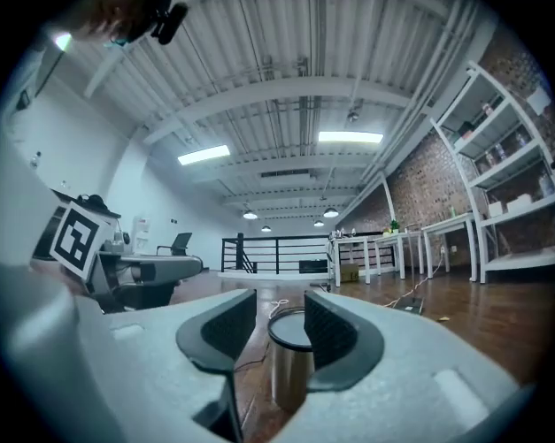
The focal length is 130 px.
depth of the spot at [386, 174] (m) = 2.76
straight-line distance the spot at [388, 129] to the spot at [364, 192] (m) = 2.19
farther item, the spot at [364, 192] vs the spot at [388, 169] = spot at [364, 192]
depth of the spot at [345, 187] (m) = 4.58
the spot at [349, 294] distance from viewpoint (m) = 1.37
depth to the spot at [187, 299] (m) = 1.20
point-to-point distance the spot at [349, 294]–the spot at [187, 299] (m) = 1.87
